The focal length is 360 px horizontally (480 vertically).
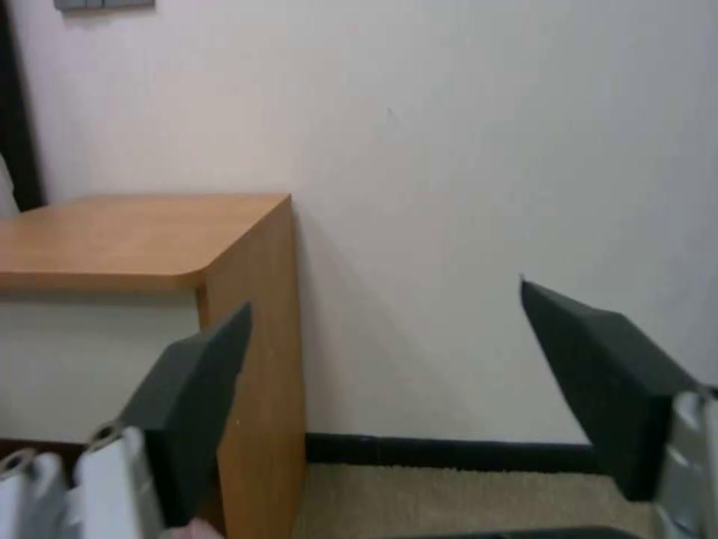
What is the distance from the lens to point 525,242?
64.5 centimetres

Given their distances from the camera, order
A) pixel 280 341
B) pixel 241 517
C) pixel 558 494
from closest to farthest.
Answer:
pixel 241 517 → pixel 280 341 → pixel 558 494

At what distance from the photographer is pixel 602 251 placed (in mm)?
639

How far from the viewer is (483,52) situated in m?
0.58

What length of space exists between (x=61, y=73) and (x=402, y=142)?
0.61 meters

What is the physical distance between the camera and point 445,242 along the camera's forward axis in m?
0.66

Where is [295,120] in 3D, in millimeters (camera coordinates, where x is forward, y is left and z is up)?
(626, 110, 195)

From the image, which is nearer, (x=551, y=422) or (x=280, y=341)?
(x=280, y=341)

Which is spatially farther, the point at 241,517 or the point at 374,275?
the point at 374,275

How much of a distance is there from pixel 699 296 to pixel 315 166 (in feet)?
2.34

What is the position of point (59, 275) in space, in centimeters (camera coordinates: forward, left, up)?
(34.0, 28.3, -0.4)

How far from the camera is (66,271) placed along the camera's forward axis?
0.34 meters

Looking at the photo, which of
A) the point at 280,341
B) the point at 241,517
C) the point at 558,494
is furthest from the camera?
the point at 558,494

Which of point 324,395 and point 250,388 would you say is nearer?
point 250,388

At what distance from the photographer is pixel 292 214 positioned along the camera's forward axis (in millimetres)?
649

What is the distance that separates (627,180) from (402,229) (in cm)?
38.4

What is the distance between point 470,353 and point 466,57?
15.72 inches

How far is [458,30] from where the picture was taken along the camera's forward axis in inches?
22.75

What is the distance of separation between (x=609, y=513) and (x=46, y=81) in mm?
1189

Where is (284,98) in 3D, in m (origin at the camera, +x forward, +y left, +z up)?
(0.619, 0.127, 0.221)

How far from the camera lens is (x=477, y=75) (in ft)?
1.94

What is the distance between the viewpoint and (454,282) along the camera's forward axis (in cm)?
67.1

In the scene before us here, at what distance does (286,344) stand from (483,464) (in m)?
0.45
